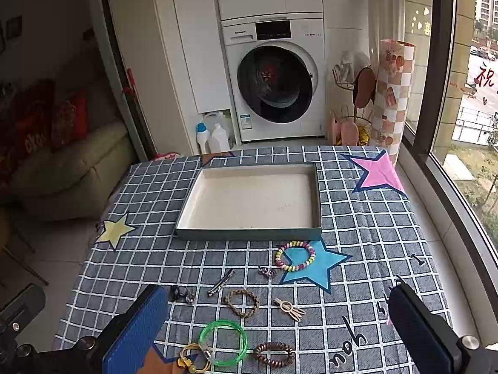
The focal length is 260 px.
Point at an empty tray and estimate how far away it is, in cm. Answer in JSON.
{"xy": [250, 232], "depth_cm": 49.2}
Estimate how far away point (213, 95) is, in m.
1.567
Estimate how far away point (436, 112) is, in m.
1.097
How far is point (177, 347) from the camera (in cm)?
36.4
